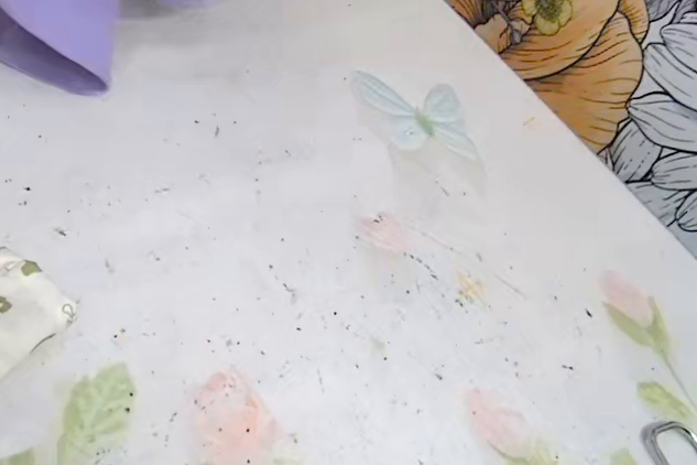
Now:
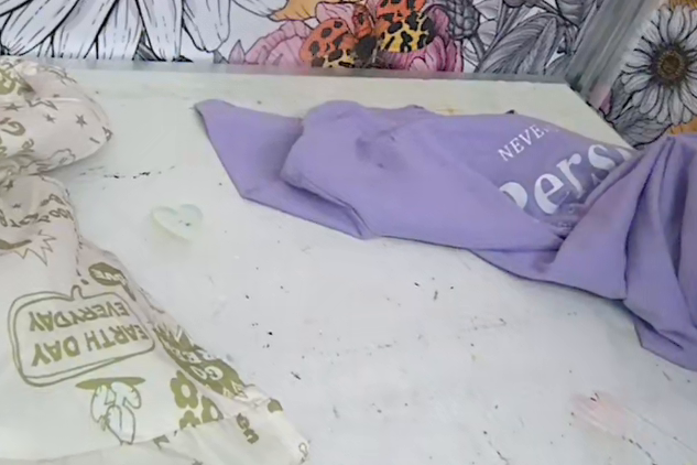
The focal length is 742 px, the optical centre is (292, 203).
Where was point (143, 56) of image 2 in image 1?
out of view
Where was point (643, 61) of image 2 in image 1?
out of view
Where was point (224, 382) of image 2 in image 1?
out of view
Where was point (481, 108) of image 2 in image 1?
out of view
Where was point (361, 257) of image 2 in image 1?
[133, 97]
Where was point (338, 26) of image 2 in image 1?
out of view
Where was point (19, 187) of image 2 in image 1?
out of view
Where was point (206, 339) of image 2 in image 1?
out of view
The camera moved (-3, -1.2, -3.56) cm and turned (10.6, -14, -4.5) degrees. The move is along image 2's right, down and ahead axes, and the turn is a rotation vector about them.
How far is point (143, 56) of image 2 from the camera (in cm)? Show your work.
Same point in image 1: out of view, so can't triangulate
Depth by eye ≈ 65.7 cm
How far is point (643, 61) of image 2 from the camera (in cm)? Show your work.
Same point in image 1: out of view, so can't triangulate
Depth by eye ≈ 85.1 cm
